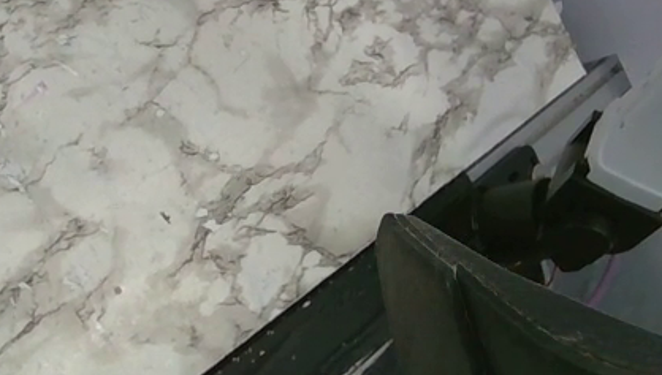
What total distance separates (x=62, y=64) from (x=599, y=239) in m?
0.364

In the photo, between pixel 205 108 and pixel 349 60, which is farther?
pixel 349 60

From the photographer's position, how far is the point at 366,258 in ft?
1.687

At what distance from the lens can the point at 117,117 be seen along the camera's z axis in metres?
0.397

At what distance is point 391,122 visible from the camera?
1.824ft

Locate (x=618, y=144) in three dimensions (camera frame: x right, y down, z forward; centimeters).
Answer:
(17.0, -2.7, 44.6)

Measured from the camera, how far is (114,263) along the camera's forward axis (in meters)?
0.383

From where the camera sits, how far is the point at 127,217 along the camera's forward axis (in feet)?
1.287

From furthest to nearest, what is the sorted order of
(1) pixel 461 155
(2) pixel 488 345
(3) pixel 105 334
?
1. (1) pixel 461 155
2. (3) pixel 105 334
3. (2) pixel 488 345

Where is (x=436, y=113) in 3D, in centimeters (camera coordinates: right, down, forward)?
(8.5, -6.3, 59.3)

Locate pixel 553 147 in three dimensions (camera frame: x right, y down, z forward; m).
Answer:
(0.208, -0.039, 0.700)

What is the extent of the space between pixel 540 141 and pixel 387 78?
202 mm

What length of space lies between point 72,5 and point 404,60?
28.6 cm

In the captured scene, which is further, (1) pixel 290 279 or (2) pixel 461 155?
(2) pixel 461 155

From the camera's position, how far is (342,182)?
1.675ft

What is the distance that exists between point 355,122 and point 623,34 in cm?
39.7

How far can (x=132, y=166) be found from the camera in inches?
15.71

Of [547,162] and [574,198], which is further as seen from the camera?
[547,162]

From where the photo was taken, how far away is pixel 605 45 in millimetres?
793

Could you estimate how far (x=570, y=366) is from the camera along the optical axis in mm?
80

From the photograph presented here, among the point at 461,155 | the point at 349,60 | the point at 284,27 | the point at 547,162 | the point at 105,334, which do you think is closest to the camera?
the point at 105,334

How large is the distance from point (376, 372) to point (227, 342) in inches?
4.83
